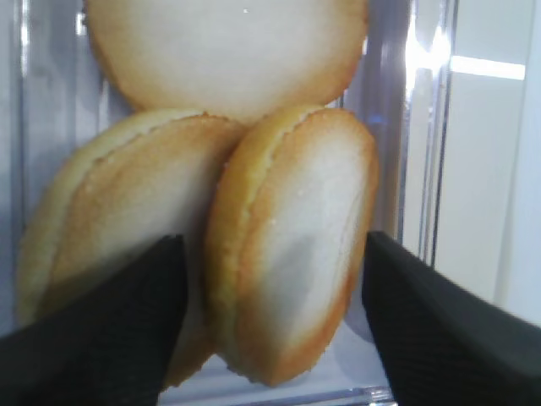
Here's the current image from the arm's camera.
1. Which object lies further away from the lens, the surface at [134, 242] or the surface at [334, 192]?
I'd go with the surface at [334, 192].
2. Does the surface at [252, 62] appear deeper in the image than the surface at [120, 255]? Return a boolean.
true
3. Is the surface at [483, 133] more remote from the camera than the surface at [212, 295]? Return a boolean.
true
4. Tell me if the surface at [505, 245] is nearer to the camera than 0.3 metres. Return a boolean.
true
